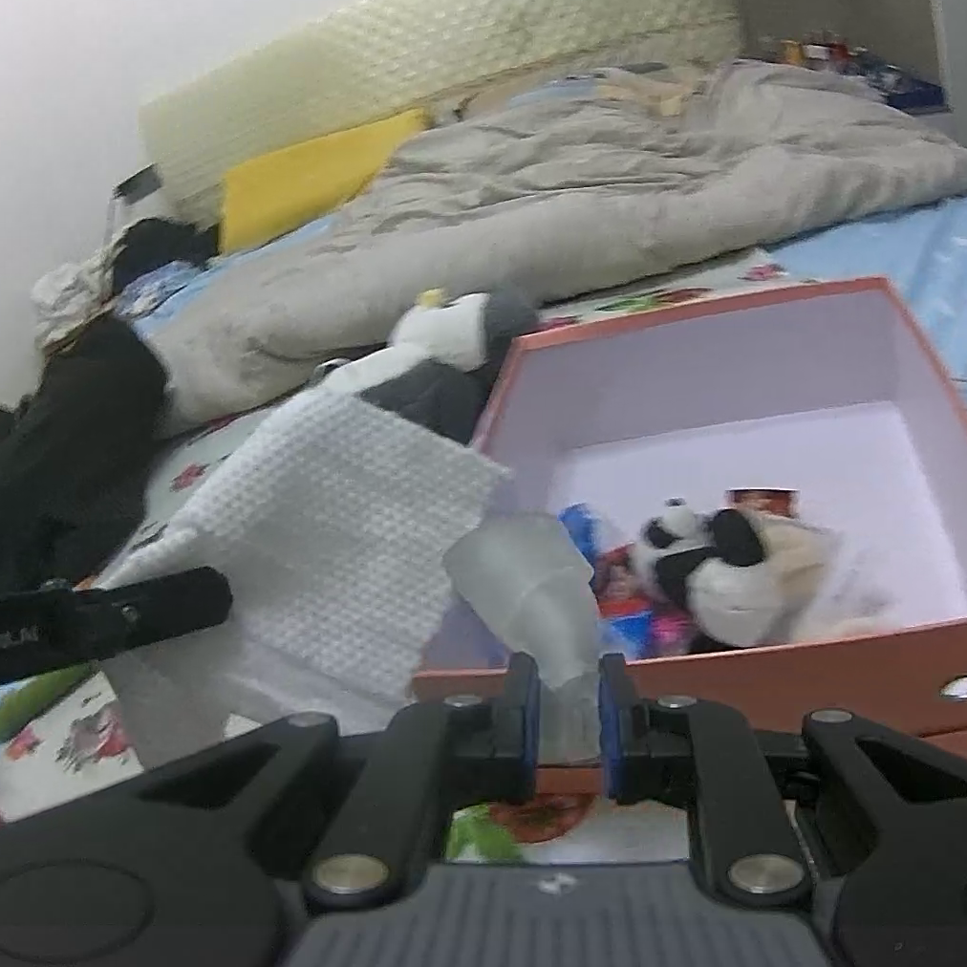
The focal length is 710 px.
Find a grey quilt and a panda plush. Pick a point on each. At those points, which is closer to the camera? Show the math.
Grey quilt: at (632, 179), depth ~ 96.2 cm
Panda plush: at (738, 570), depth ~ 39.4 cm
Depths: 39.4 < 96.2
Closer: panda plush
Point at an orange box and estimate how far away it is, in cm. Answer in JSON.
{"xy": [817, 390], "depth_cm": 56.6}
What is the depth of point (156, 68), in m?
1.656
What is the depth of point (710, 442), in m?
0.588
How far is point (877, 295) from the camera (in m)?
0.502
